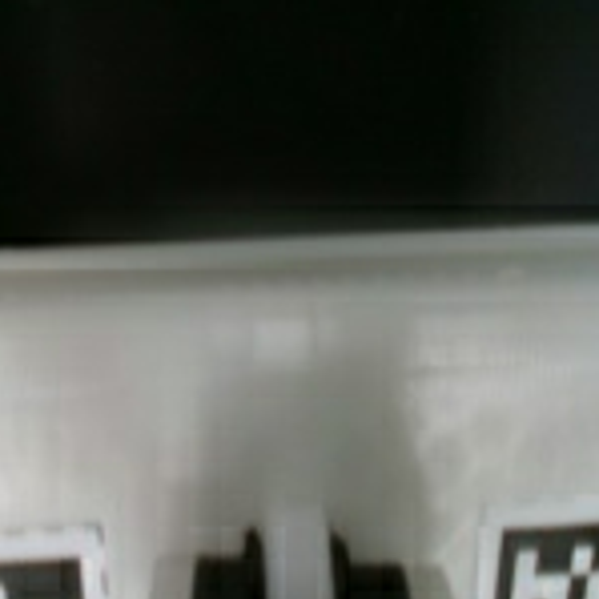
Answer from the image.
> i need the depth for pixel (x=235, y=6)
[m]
0.123 m
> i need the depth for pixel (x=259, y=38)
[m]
0.126 m
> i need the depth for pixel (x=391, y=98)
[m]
0.132 m
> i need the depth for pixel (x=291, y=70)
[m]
0.128 m
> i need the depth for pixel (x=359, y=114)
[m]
0.132 m
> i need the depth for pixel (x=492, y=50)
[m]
0.131 m
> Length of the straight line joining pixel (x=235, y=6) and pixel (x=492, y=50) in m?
0.052 m
